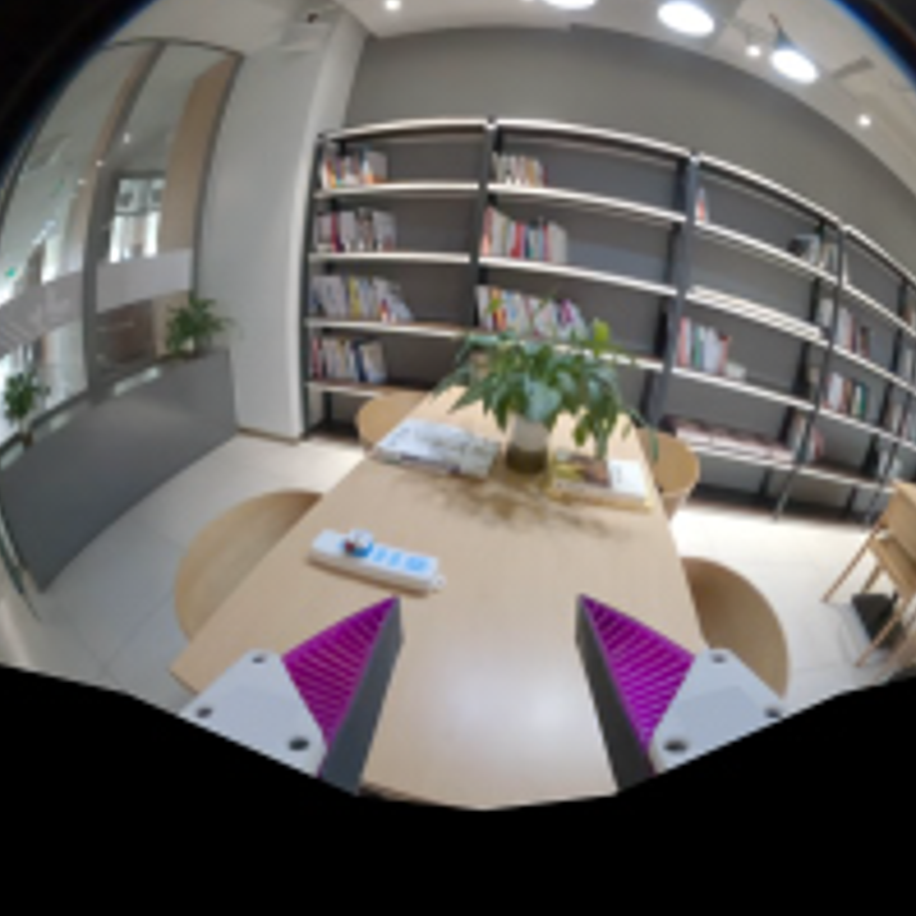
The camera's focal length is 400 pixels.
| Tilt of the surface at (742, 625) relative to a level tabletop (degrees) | 71 deg |
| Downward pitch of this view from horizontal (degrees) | 28 deg |
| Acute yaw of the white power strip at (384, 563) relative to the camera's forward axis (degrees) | 78 deg |
